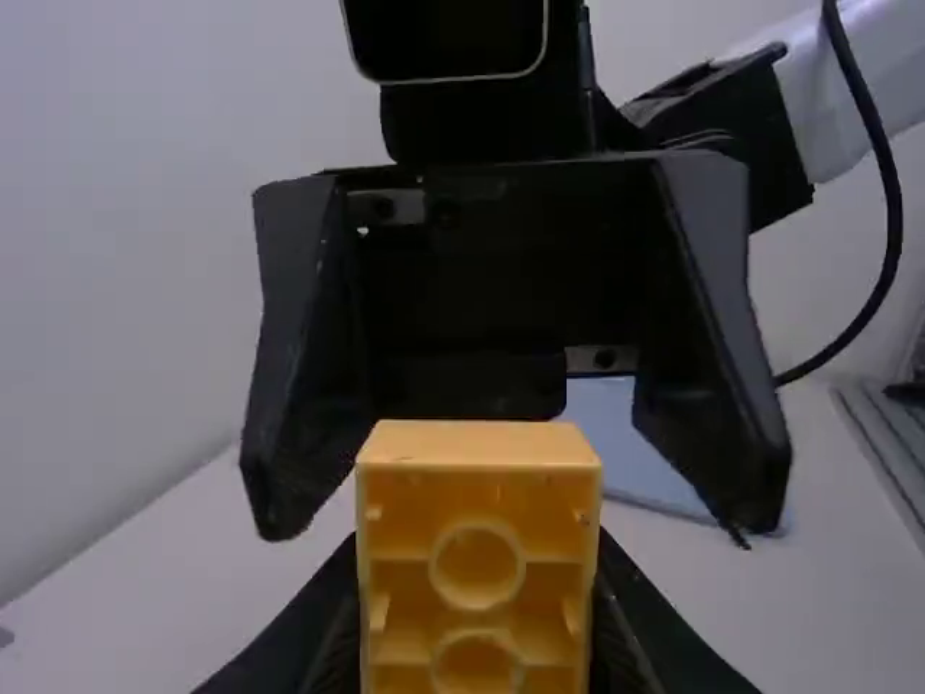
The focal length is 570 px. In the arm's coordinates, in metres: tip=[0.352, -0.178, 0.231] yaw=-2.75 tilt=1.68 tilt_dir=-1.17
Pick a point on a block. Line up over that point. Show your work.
Block: pixel (479, 557)
Spot straight below the gripper: (477, 557)
Offset right in the image ≈ -0.001 m
Offset up in the image ≈ -0.015 m
Image right, in the arm's axes = (cos(yaw), sin(yaw)) = (cos(-2.75), sin(-2.75)) = (-0.924, -0.382)
Image up, in the arm's axes = (-sin(yaw), cos(yaw)) = (0.382, -0.924)
Move = offset right · image right + offset up · image up = -0.001 · (-0.924, -0.382) + (-0.015) · (0.382, -0.924) = (-0.005, 0.014) m
Goal = tip + move = (0.352, -0.178) + (-0.005, 0.014) = (0.347, -0.164) m
Length of the move = √((-0.005)² + 0.014²) = 0.015 m
Lined up already (within 0.02 m)? 0.015 < 0.02, so yes
